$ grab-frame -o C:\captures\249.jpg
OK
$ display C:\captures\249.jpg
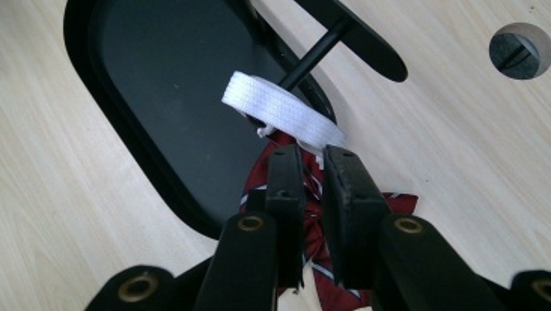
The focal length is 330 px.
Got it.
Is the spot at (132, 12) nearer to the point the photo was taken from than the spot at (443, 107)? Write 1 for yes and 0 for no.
0
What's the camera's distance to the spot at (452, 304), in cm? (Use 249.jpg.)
4.8
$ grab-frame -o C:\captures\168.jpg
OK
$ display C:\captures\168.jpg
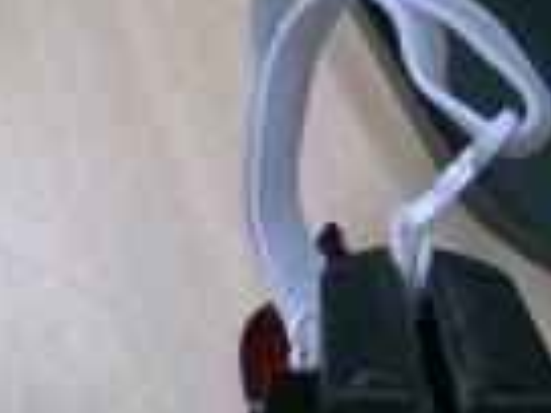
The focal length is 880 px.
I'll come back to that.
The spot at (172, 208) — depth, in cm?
28.0
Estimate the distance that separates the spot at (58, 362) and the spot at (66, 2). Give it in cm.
12.3
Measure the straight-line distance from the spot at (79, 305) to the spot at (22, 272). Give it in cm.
2.2
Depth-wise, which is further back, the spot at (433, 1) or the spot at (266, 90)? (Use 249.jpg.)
spot at (433, 1)
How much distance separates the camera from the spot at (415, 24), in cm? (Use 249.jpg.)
27.9
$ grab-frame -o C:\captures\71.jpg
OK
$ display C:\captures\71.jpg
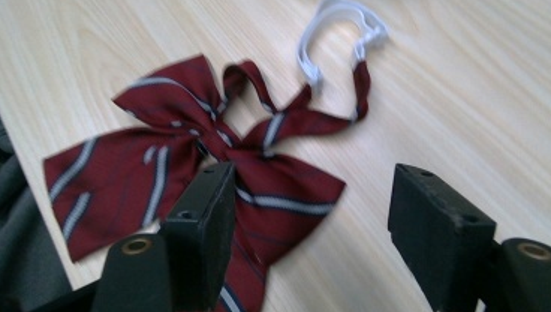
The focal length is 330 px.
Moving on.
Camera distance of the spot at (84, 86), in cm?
20.8
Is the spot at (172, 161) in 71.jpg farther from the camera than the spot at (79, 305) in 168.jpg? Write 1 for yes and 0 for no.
0
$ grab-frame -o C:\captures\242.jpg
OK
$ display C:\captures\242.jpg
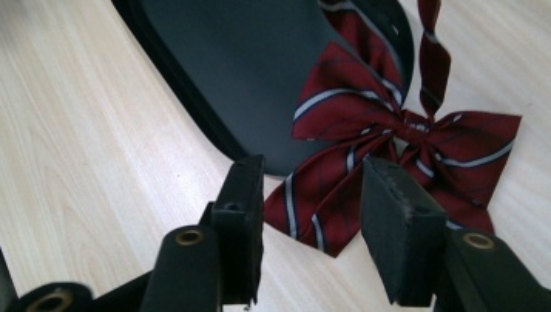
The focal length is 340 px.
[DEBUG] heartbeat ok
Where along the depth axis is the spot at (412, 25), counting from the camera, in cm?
23.9
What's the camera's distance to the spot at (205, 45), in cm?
27.7
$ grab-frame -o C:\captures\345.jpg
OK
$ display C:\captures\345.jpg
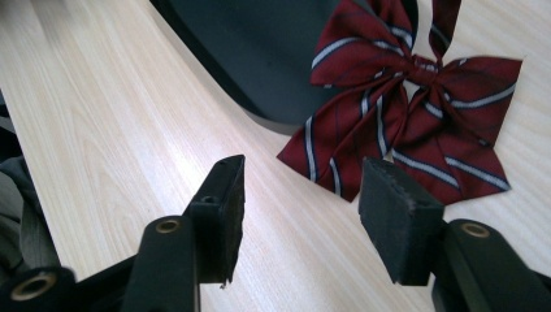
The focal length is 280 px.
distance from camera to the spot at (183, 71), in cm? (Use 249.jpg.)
30.1
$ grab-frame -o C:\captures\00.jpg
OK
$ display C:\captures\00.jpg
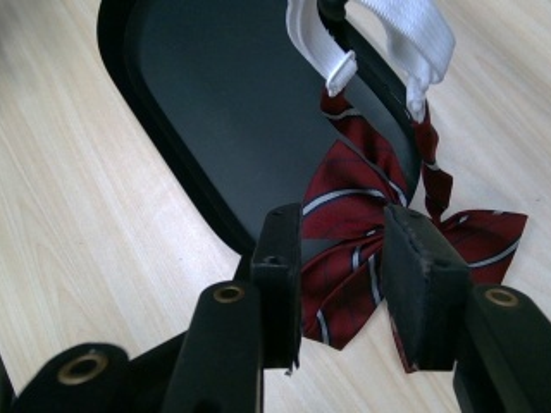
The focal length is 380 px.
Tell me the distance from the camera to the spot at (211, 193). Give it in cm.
28.5
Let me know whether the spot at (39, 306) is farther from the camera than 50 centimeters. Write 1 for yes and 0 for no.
0
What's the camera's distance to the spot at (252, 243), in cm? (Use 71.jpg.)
15.2
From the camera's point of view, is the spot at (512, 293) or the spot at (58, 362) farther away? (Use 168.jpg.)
spot at (58, 362)
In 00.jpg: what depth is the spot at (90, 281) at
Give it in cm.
30.2
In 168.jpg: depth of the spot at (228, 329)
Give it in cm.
26.6
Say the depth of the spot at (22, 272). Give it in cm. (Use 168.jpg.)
28.1
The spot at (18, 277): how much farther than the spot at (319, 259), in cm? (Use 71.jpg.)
8.5
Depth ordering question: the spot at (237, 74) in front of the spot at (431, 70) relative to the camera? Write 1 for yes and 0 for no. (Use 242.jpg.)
0
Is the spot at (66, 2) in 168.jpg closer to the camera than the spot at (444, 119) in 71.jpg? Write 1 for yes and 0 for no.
0
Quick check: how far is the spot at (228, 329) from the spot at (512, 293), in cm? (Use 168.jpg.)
18.0
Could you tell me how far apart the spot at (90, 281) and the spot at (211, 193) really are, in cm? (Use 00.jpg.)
11.8
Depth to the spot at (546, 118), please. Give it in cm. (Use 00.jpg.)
22.8
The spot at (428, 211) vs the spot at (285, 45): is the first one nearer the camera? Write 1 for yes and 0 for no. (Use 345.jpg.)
1
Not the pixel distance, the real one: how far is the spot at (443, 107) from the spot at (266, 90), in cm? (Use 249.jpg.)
22.3
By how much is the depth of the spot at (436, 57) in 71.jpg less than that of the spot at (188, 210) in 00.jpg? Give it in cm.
9.7
